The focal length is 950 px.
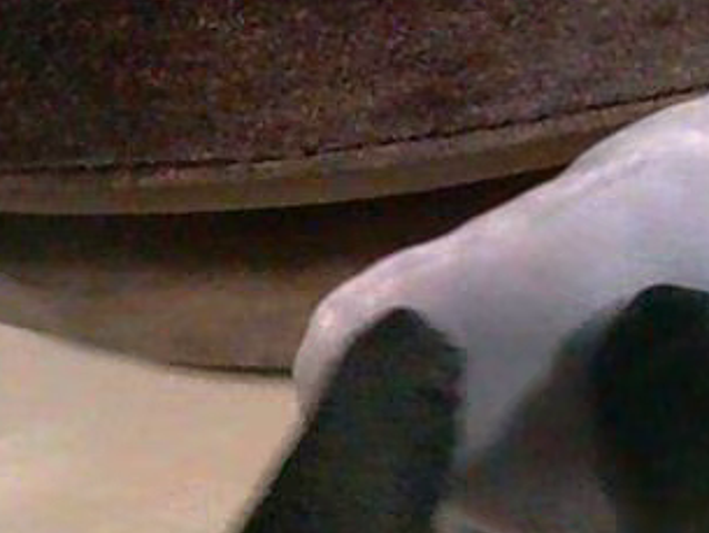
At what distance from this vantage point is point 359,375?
8.9 cm

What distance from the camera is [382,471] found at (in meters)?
0.073

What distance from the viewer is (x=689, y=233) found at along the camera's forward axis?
0.100m

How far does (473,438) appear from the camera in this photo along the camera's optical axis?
0.103 m

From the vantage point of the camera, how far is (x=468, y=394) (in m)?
0.102

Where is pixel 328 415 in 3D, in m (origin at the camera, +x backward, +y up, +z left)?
(-0.083, -0.013, 0.002)

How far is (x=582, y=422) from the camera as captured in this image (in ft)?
0.322

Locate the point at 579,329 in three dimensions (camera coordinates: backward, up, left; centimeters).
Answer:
(-9.9, -0.7, -2.4)

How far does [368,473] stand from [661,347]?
0.032 metres

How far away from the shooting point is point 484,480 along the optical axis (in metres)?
0.104

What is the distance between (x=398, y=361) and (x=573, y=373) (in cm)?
2.1

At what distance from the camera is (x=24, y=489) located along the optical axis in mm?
394

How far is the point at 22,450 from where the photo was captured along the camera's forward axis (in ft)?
1.310

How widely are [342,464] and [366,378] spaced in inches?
0.61

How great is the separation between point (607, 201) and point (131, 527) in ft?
1.041

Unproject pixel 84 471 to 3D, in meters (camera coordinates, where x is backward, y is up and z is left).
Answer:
(-0.391, -0.083, 0.108)
